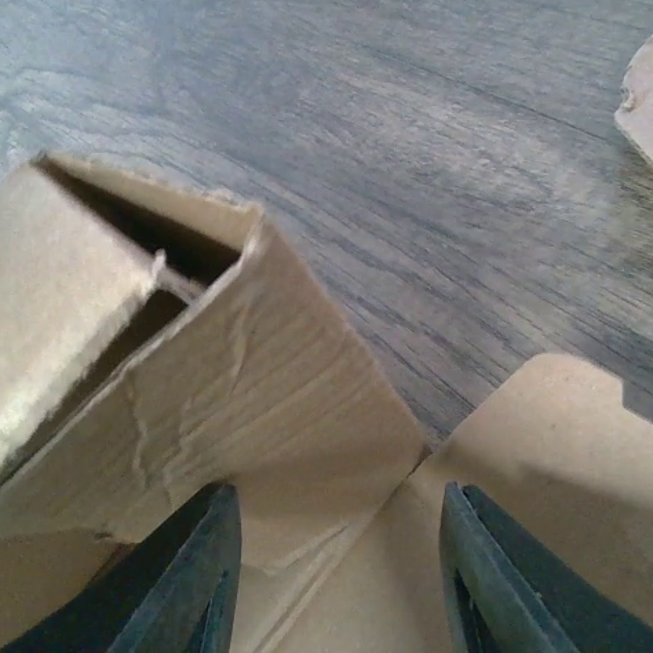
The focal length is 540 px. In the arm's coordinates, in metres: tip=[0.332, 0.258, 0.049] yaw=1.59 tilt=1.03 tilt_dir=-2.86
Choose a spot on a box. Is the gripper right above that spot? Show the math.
Box: at (117, 343)
Where the gripper would land: (397, 544)
Gap right in the picture ≈ -0.005 m
Gap up in the picture ≈ 0.010 m
Picture right, in the arm's axes = (cos(yaw), sin(yaw)) = (cos(1.59), sin(1.59)) = (-0.019, 1.000)
Picture up, in the arm's axes = (-sin(yaw), cos(yaw)) = (-1.000, -0.019)
Move = gap right × picture right + gap up × picture up = -0.005 × (-0.019, 1.000) + 0.010 × (-1.000, -0.019) = (-0.010, -0.005) m
Goal = tip + move = (0.332, 0.258) + (-0.010, -0.005) = (0.322, 0.253) m
Distance to move = √((-0.010)² + (-0.005)²) = 0.011 m
Lined up (within 0.02 m)? 0.011 < 0.02, so yes
